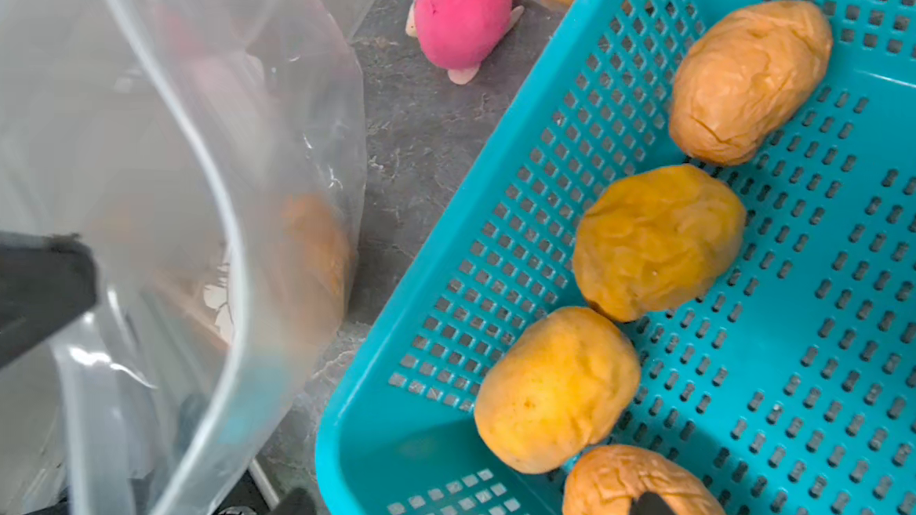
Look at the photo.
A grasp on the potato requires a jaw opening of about 8.4 cm.
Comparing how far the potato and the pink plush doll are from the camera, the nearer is the potato.
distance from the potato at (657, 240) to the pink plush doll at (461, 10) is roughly 22.1 cm
